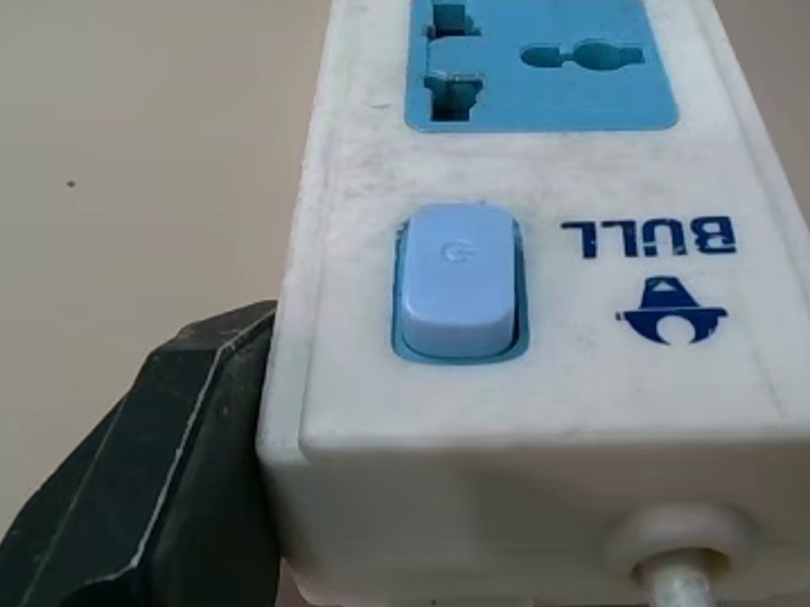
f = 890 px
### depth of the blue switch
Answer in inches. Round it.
Roughly 3 in.

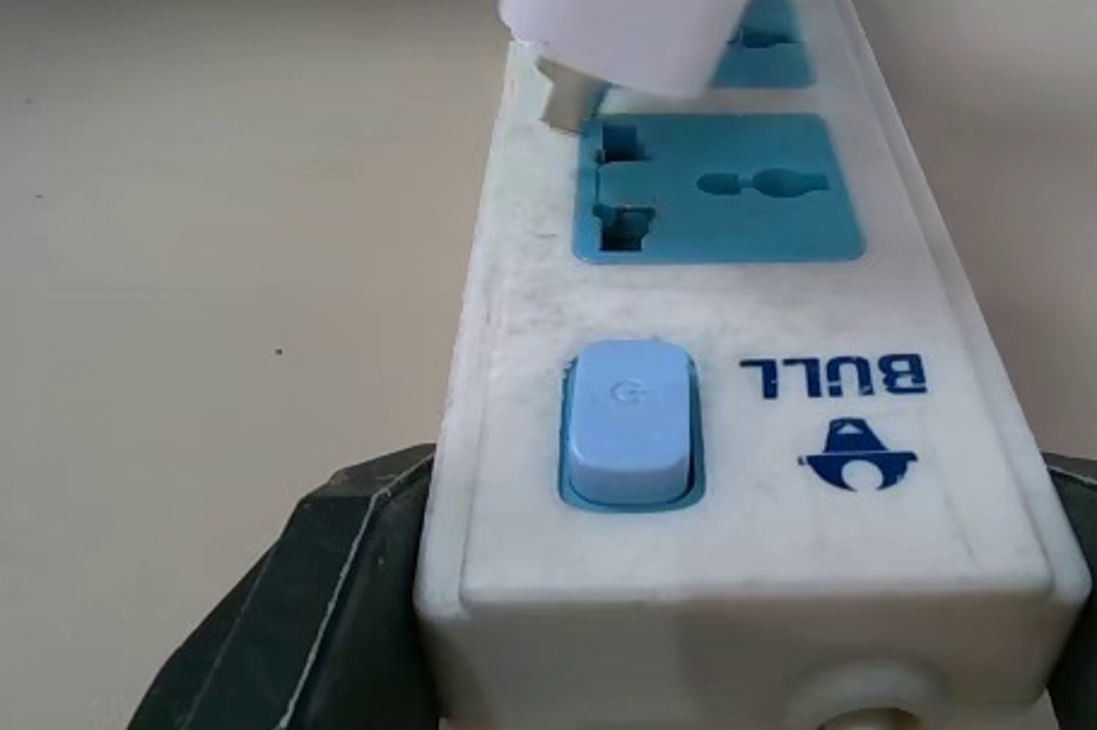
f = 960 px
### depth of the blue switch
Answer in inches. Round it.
Roughly 3 in.

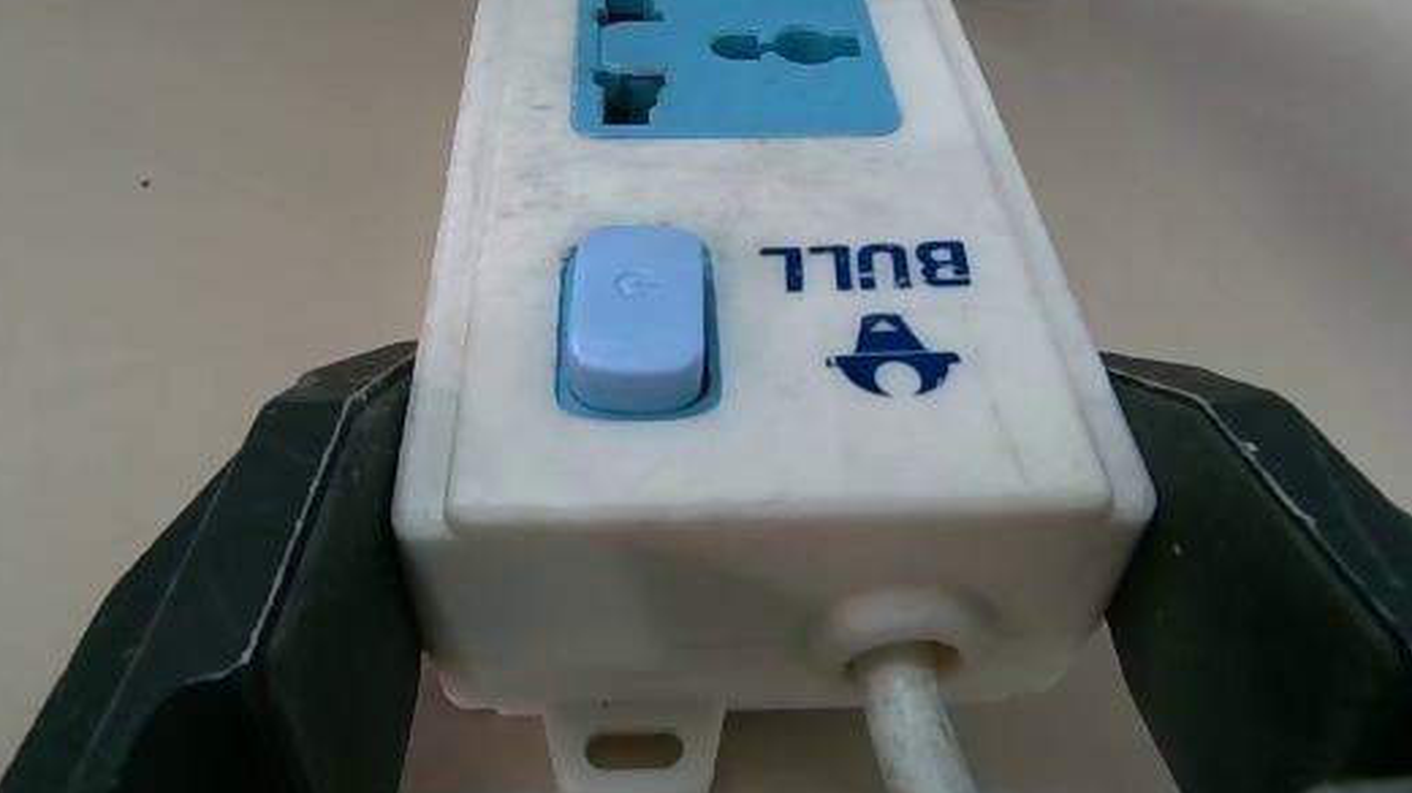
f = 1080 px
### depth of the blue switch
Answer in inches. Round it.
Roughly 3 in.

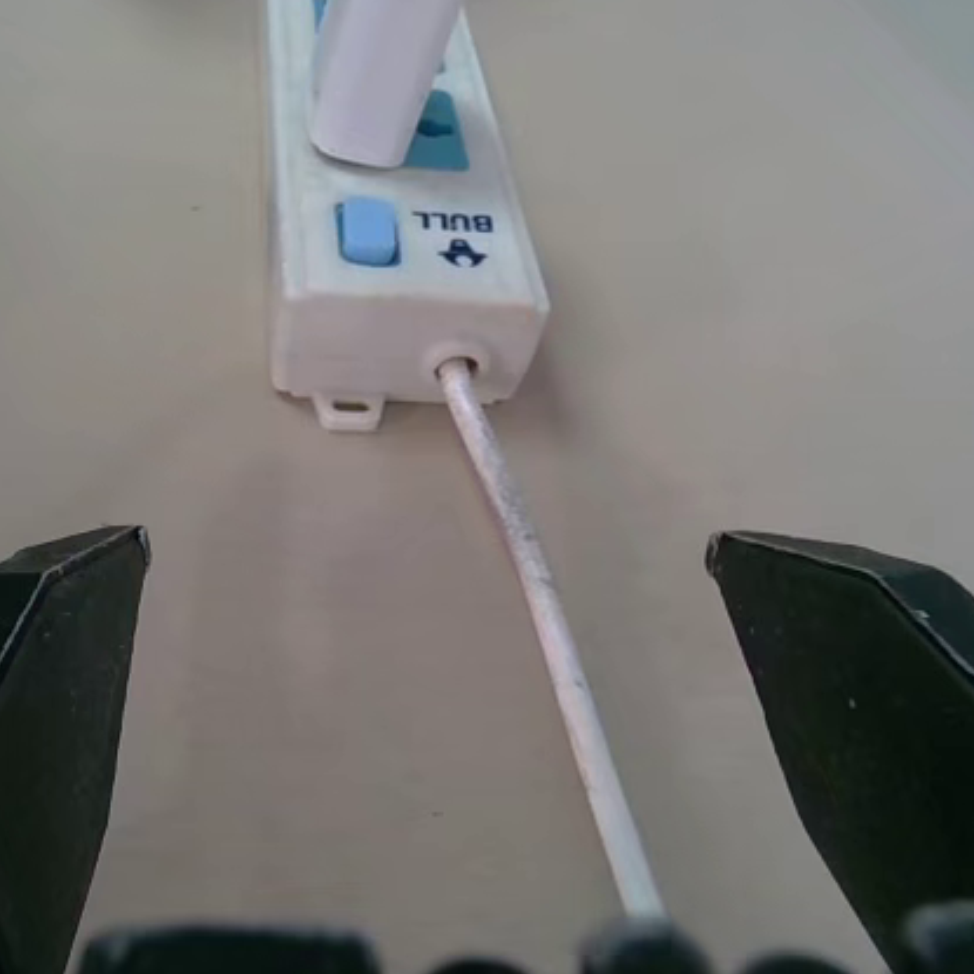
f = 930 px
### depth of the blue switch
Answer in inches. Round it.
Roughly 7 in.

